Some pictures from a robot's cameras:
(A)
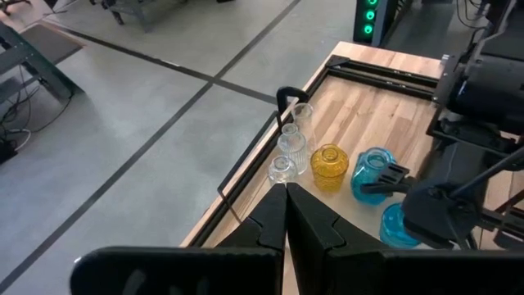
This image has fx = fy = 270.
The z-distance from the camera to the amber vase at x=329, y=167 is 0.5 m.
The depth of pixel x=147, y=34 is 3.1 m.
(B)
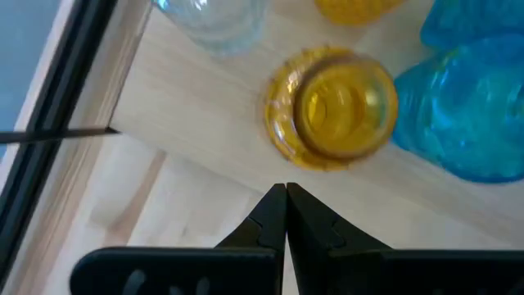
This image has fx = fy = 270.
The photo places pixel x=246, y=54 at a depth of 0.2 m.
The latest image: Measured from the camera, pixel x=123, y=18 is 0.2 m away.
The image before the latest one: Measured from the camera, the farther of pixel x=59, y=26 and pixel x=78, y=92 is pixel x=59, y=26.
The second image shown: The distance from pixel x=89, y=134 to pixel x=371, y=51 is 0.2 m.
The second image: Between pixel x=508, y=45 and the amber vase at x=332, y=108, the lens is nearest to pixel x=508, y=45.
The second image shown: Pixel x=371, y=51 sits 0.2 m from the camera.
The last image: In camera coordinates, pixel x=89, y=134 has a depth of 0.2 m.
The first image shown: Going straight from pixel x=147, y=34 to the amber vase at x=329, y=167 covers 3.3 m.
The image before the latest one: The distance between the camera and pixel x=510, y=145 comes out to 0.2 m.
